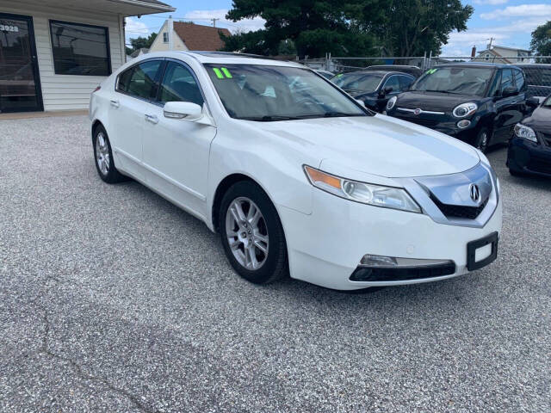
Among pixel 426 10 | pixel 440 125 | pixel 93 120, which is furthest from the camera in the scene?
pixel 426 10

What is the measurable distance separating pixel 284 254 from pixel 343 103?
1.89 m

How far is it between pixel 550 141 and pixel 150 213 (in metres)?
5.19

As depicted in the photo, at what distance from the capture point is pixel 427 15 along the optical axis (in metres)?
48.0

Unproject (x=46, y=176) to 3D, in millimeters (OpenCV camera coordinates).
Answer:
(-2969, -386, 5707)

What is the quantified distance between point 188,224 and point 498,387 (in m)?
2.93

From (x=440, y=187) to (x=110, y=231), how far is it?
287 centimetres

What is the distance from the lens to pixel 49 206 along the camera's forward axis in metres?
4.59

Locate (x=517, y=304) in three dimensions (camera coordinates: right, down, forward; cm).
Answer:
(167, 67, 303)

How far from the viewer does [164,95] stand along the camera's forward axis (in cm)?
404

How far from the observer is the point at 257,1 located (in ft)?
96.0

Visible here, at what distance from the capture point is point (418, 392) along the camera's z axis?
218 centimetres

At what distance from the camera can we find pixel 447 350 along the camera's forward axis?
8.23ft

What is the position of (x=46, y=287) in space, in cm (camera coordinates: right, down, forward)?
(-156, 55, 299)

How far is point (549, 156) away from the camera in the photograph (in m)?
5.77

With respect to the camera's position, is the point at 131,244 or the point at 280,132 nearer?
the point at 280,132

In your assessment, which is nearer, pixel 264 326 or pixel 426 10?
pixel 264 326

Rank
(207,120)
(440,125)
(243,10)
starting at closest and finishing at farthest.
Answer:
1. (207,120)
2. (440,125)
3. (243,10)

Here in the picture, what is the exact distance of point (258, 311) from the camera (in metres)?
2.81

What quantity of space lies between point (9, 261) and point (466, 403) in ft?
10.7

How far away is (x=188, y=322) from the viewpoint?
8.76 feet

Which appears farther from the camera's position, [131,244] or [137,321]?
[131,244]

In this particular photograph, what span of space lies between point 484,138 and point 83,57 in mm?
10930
